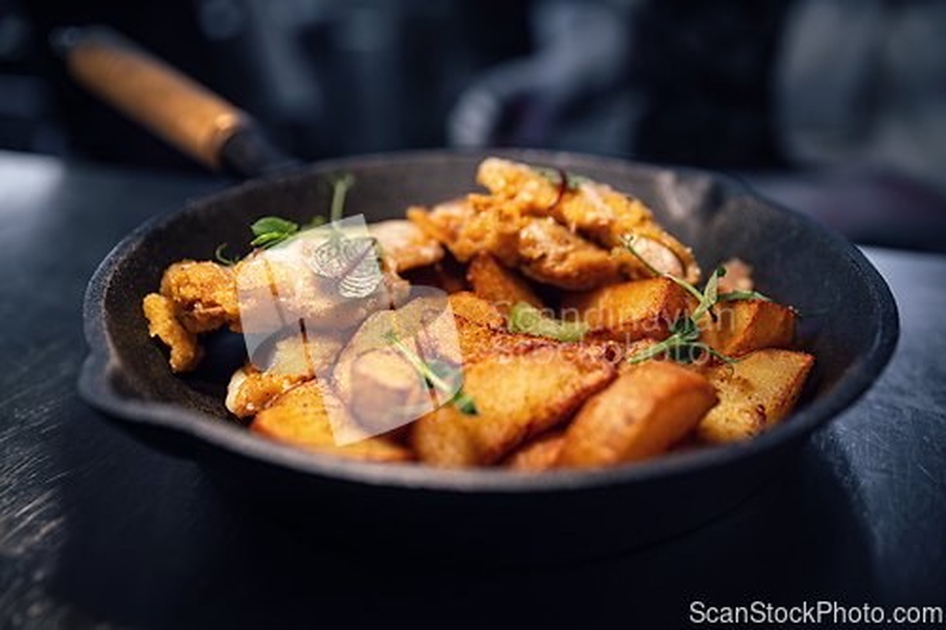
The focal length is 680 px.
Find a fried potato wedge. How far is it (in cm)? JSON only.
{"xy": [509, 402], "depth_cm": 18.4}
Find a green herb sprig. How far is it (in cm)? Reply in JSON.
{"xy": [689, 324], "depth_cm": 22.6}
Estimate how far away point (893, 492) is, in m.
0.229
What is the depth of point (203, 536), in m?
0.213
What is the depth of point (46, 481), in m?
0.237
